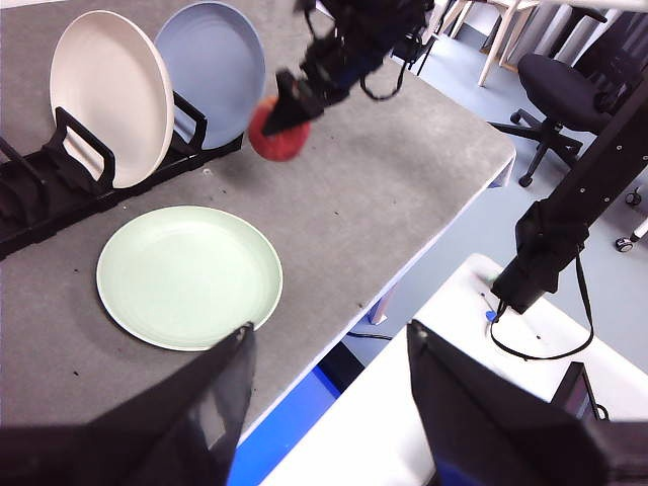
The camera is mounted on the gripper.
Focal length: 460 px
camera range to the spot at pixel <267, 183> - 27 inches
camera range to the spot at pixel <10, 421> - 16 inches
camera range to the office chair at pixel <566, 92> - 81 inches
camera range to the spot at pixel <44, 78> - 27 inches
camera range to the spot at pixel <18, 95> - 26 inches
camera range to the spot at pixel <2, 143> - 20 inches
